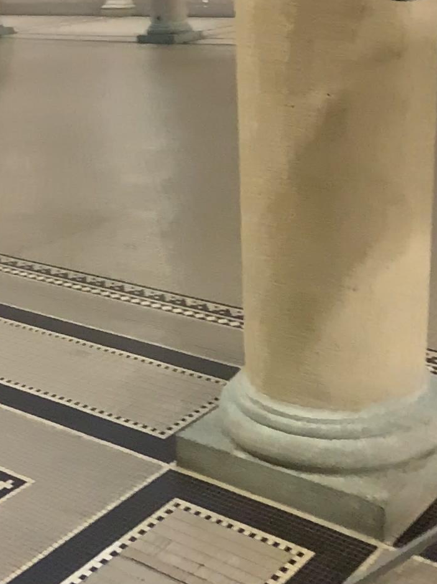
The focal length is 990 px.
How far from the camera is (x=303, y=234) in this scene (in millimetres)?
2653

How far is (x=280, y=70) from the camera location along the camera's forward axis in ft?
8.27

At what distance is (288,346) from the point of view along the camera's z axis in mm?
2799

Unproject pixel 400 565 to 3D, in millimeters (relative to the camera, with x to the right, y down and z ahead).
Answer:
(466, 698, 2531)

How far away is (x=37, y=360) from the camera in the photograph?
3871mm

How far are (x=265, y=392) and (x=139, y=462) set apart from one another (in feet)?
1.66

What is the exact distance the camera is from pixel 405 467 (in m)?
2.80

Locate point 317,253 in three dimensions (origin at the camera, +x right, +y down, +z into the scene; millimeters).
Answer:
(263, -104, 2656)

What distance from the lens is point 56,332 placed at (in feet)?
13.6

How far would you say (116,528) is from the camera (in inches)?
109

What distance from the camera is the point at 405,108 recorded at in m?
2.60

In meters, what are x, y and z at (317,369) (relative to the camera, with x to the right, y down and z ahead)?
(0.28, 0.22, 2.78)

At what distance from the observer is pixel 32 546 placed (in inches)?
106
